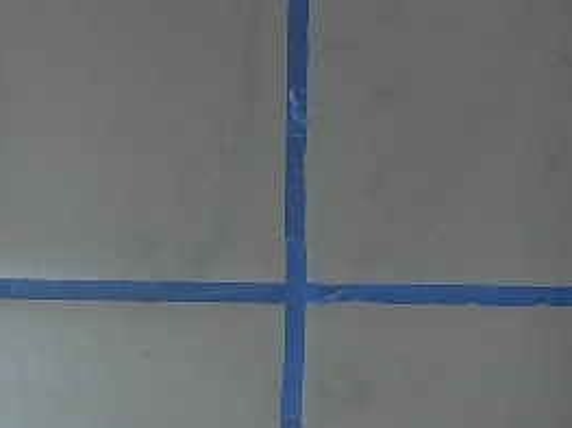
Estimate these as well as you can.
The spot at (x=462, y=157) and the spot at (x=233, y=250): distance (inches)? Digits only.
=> 4.7
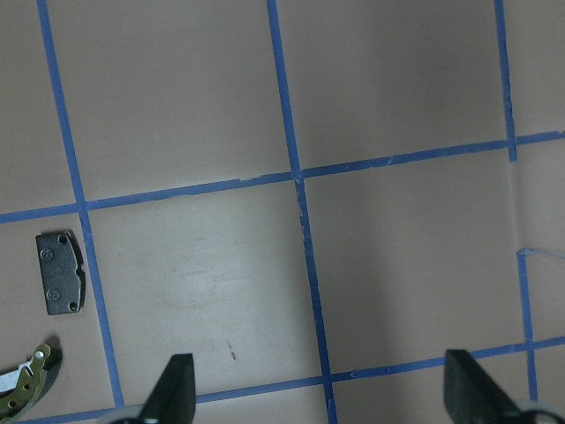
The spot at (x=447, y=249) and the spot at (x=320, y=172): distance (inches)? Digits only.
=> 6.7
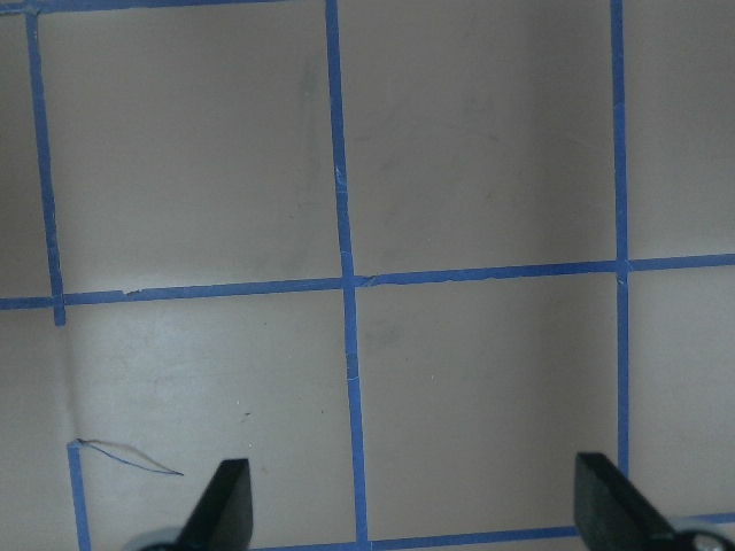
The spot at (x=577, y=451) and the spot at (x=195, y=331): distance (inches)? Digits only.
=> 13.9
